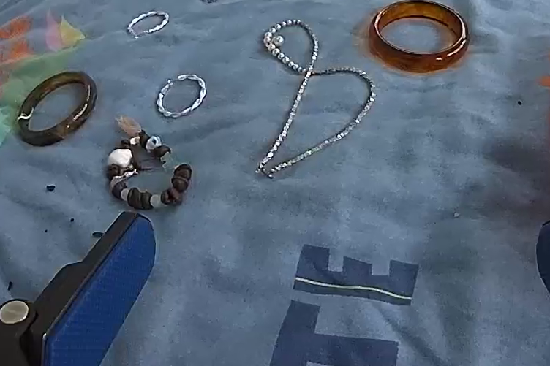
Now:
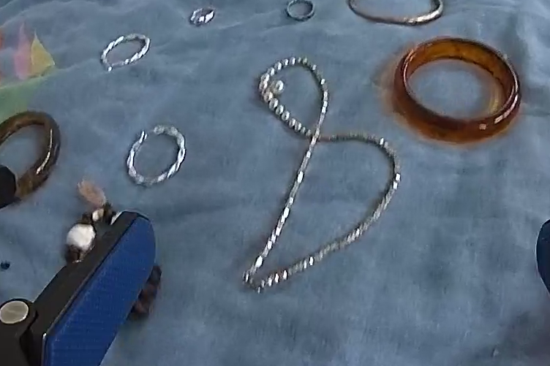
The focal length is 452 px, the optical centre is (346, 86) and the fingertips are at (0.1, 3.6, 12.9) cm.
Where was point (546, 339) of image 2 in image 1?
[495, 203]
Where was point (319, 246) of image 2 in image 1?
[315, 143]
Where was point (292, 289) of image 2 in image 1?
[296, 173]
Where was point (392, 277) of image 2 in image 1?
[371, 160]
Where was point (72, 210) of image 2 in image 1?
[111, 140]
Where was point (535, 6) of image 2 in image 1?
out of view
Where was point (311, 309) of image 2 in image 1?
[311, 185]
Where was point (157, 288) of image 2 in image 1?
[188, 181]
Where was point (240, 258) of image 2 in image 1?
[255, 156]
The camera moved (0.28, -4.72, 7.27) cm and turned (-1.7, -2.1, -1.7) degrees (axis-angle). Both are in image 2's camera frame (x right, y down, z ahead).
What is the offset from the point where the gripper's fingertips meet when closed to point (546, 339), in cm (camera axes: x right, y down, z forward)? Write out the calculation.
Match in image 1: (495, 203)
Lens distortion: too large to triangulate
Depth ≈ 15.4 cm
Right of the camera ≈ 8.4 cm
Down from the camera ≈ 10.6 cm
Offset = (right, down, depth) - fingertips = (8.4, 10.6, 15.4) - (0.1, 3.6, 12.9) = (8.3, 7.0, 2.5) cm
Between the fingers? no
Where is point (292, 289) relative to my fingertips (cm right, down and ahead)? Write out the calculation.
Match in image 1: (296, 173)
Lens distortion: too large to triangulate
Depth ≈ 18.2 cm
Right of the camera ≈ -2.3 cm
Down from the camera ≈ 8.9 cm
Offset = (right, down, depth) - fingertips = (-2.3, 8.9, 18.2) - (0.1, 3.6, 12.9) = (-2.4, 5.3, 5.3) cm
Between the fingers? no
